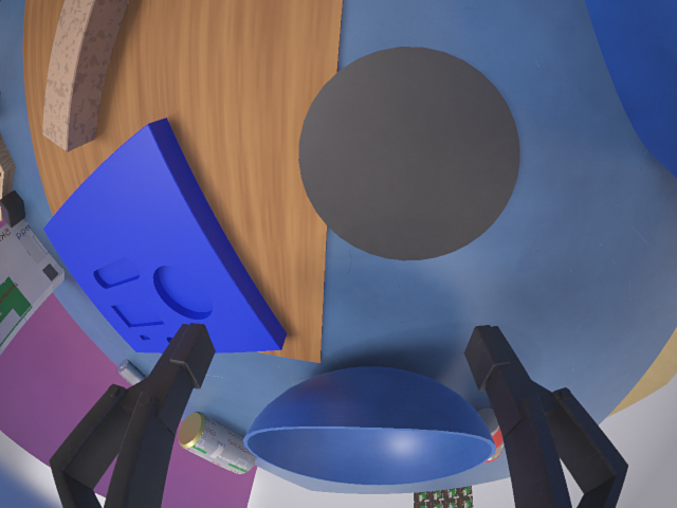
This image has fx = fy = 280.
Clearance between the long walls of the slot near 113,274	0.7 in
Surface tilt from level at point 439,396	65°
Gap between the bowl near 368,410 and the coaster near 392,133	2.9 in
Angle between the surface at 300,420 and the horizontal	80°
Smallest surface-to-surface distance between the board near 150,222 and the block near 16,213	3.0 in
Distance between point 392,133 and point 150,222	5.4 in
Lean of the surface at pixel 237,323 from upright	90°
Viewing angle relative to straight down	35°
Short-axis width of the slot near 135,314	1.1 in
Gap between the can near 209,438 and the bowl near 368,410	6.7 in
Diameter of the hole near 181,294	1.9 in
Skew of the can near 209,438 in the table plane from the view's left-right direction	60°
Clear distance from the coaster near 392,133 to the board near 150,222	2.2 in
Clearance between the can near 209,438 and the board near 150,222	6.4 in
